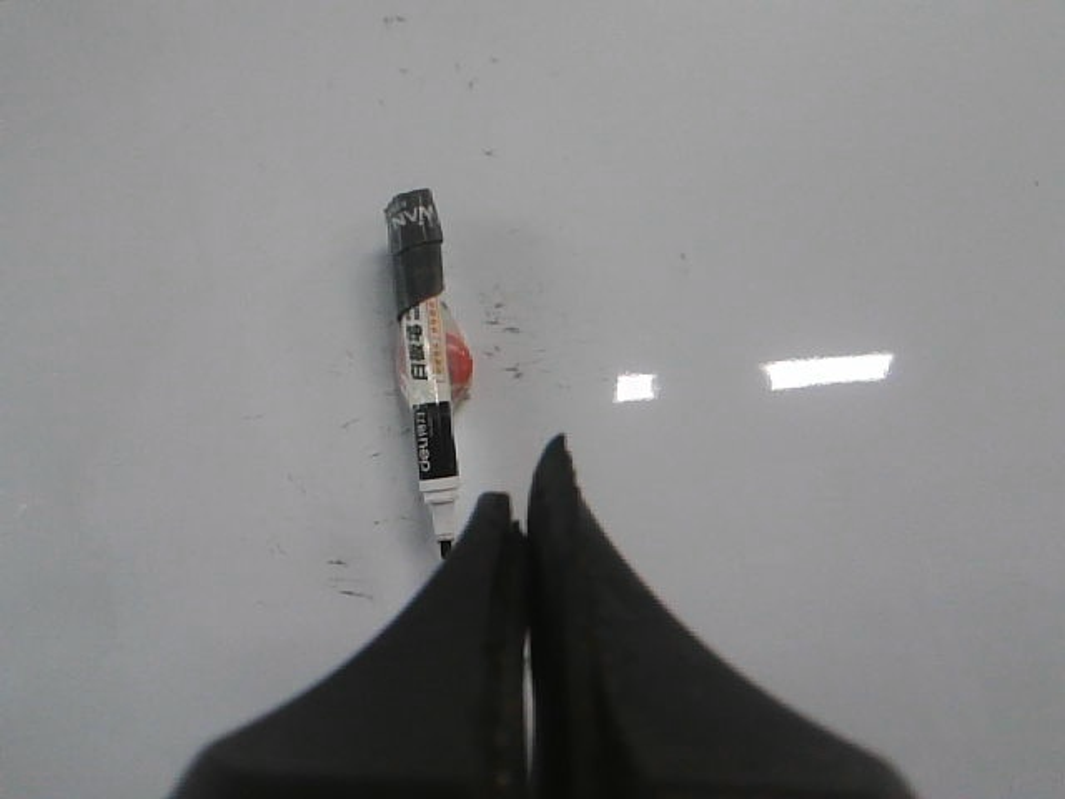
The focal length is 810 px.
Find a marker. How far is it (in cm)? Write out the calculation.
Position in the image: (428, 392)
Endpoints: (400, 374), (448, 370)
Span in pixels = √((448 − 400)² + (374 − 370)²) = 48 px
True span ≈ 1.9 cm
Depth = focal length × true span ÷ span in pixels = 810 × 1.9 ÷ 48 = 32.1 cm
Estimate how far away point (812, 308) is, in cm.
32.7
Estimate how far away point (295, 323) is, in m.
0.338
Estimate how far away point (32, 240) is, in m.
0.347
